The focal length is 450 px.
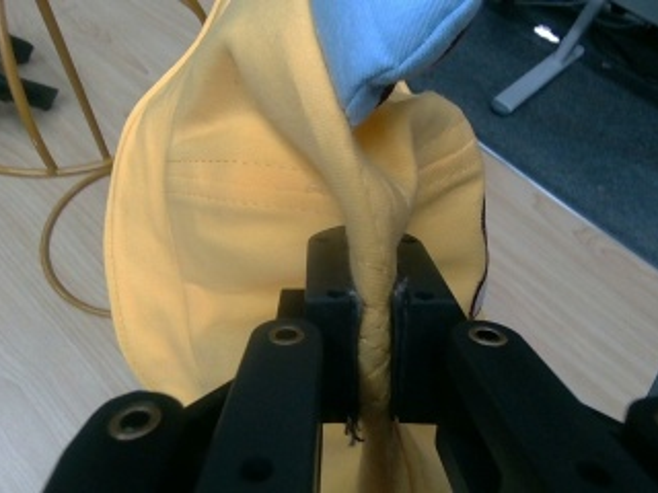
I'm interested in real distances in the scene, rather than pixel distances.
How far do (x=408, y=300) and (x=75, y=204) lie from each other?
40.3cm

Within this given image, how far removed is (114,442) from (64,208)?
15.98 inches

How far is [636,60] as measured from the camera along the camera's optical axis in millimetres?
1642

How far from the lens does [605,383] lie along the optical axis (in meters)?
0.372

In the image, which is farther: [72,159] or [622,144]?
[622,144]

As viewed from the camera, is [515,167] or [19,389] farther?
[515,167]

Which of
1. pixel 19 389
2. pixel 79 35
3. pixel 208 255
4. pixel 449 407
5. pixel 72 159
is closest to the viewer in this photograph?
pixel 449 407

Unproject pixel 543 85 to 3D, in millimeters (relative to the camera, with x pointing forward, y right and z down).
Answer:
(1485, 707, -532)

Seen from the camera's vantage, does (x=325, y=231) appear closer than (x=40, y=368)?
Yes

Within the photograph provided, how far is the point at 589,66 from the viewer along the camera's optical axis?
159.7 centimetres

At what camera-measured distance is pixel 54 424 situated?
1.010 feet

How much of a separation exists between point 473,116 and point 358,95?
143.5cm

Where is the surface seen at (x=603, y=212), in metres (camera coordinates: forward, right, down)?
(1.268, 0.768, -0.095)

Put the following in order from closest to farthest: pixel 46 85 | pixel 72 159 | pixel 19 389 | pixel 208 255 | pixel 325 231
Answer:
pixel 325 231 < pixel 208 255 < pixel 19 389 < pixel 72 159 < pixel 46 85

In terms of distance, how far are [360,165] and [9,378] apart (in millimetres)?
353

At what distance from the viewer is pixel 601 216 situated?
49.55 inches

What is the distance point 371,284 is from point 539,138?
4.885 feet

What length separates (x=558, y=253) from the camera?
0.432m

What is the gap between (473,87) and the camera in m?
1.474

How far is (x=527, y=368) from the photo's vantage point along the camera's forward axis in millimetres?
65

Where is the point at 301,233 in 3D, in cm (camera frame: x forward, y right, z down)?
(12.7, -0.8, -0.4)

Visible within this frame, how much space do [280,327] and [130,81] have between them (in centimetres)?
50.0

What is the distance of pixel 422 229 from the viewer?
16.1cm
